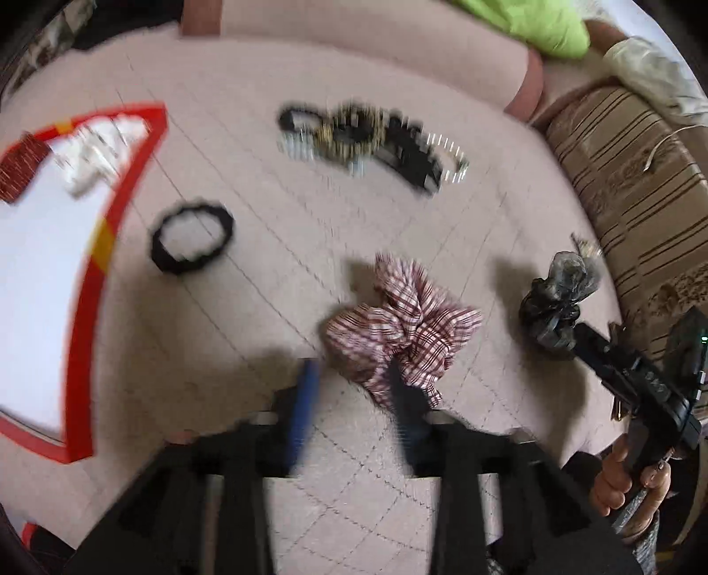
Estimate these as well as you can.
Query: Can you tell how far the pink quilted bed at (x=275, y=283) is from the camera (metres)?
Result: 0.163
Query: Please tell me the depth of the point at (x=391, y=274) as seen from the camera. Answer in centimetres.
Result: 16.5
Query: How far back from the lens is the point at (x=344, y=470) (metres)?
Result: 0.136
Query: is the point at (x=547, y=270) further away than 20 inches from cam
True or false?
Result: false
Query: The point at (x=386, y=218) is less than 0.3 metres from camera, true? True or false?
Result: true
